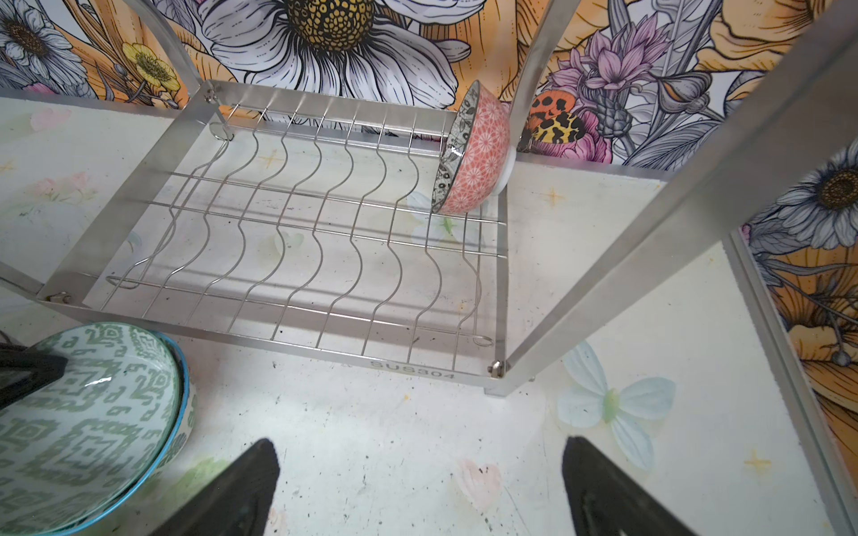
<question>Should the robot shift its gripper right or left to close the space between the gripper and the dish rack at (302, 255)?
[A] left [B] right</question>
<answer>[A] left</answer>
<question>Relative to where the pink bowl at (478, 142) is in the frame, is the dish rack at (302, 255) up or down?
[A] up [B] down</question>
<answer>[B] down</answer>
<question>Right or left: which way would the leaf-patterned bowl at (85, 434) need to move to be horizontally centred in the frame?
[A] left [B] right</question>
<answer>[B] right</answer>
